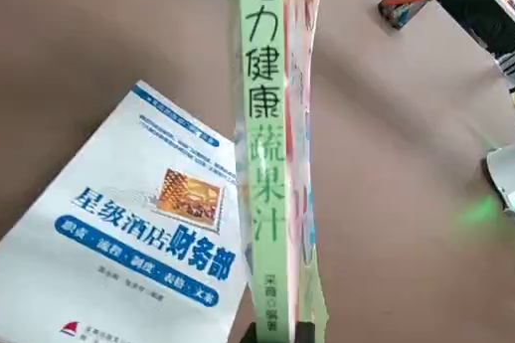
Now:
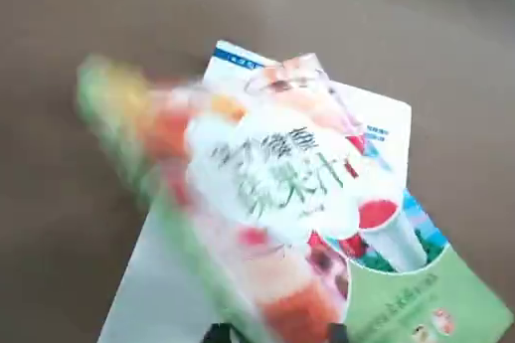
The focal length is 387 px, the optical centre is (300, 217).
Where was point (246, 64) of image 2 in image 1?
[159, 105]
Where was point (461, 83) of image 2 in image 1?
[335, 168]
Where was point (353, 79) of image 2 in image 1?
hidden
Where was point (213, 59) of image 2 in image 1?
[131, 93]
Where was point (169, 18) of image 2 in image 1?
[103, 43]
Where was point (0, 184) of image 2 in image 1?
out of view
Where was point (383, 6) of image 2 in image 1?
hidden
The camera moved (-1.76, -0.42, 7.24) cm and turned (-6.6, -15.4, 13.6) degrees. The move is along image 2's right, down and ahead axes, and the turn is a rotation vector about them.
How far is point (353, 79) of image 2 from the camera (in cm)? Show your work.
Match in image 1: hidden, so can't triangulate
Depth by eye ~ 39.9 cm
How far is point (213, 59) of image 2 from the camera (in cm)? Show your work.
Match in image 1: (131, 93)
Lens distortion: small
Corrected for the turn = (131, 93) rotated by (6.6, 15.4, -13.6) degrees = (212, 85)
Disparity in y = 85 - 59 = 26 px
Pixels from centre = 85 - 217 = -132 px
Depth = (focal length * move down - pixels from centre * move ahead) / disparity = (387 * (-0.42) - (-132) * 7.24) / 26 = (-162.54 - (-955.68)) / 26 = 793.14 / 26 = 30.5 cm
